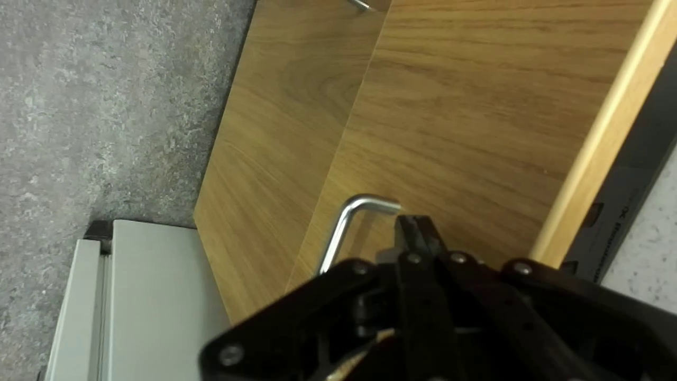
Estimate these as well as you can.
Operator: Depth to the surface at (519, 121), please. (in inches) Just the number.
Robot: 5.8
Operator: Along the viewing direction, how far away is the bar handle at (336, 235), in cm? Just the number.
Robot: 18.7
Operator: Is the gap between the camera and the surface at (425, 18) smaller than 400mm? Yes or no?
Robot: Yes.
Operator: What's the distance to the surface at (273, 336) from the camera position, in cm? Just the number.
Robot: 9.2
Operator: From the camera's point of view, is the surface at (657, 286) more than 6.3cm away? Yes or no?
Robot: Yes.
